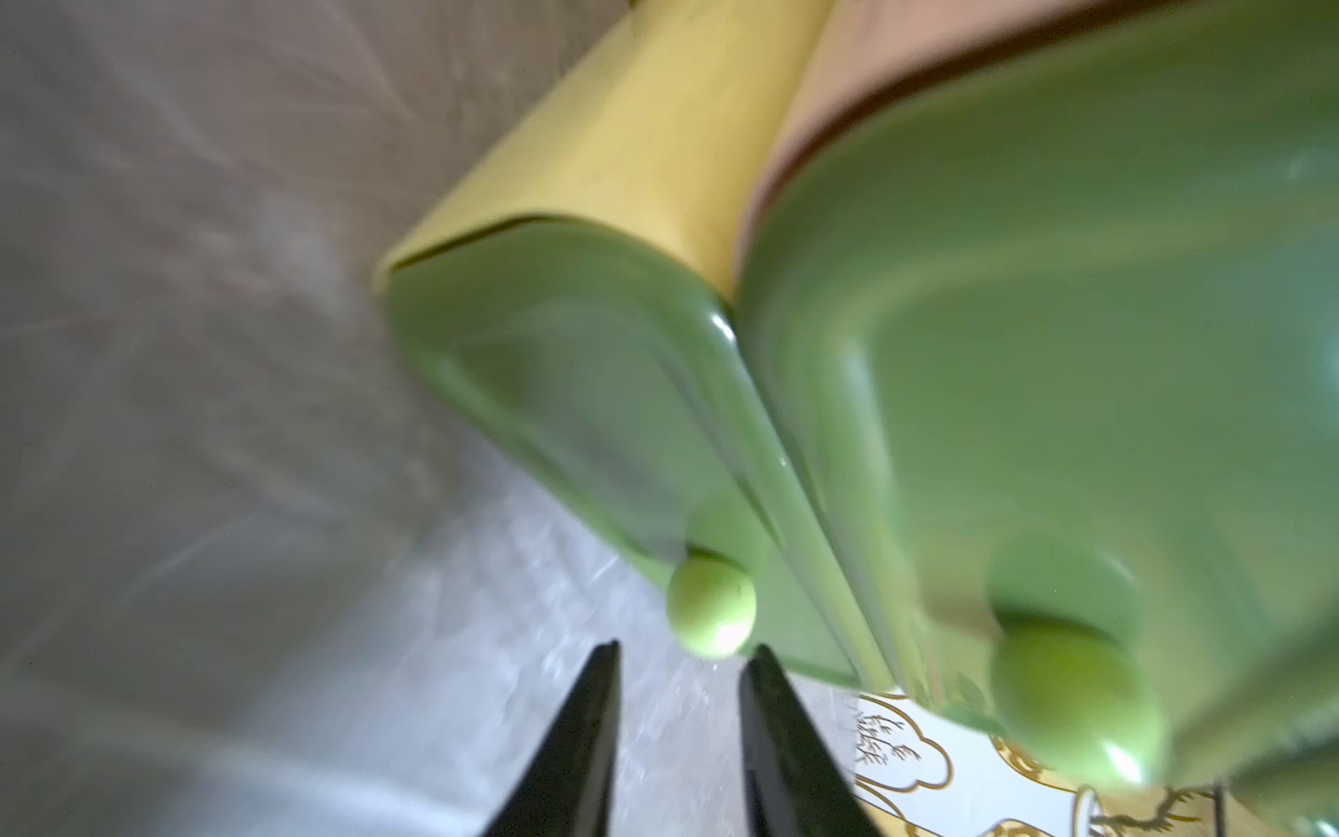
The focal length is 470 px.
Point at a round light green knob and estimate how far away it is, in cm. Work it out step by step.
Location: (708, 597)
Edge pixels: (666, 597), (754, 619)
Size in pixels = √((754 − 666)² + (619 − 597)²) = 91 px
Physical size ≈ 2.3 cm
Distance from the camera = focal length × physical size ÷ size in pixels = 470 × 2.3 ÷ 91 = 11.9 cm
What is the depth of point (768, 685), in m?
0.081
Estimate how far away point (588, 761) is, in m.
0.069
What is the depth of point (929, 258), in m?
0.042
